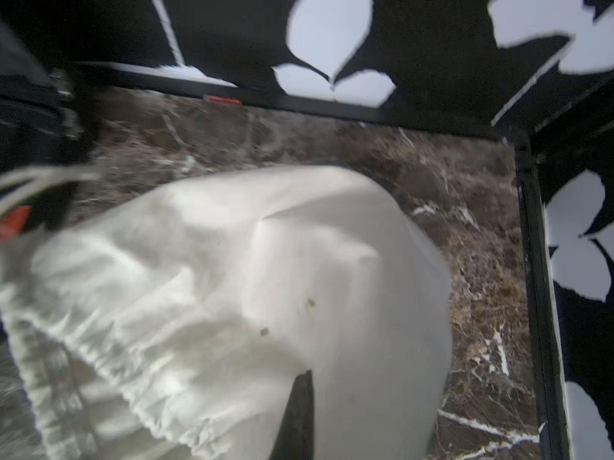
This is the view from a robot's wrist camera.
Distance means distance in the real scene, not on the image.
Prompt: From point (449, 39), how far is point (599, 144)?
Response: 22.1 centimeters

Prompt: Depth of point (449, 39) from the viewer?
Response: 25.0 centimeters

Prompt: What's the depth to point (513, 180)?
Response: 30.4 centimeters

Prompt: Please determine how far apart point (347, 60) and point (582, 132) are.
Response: 29.3 centimeters

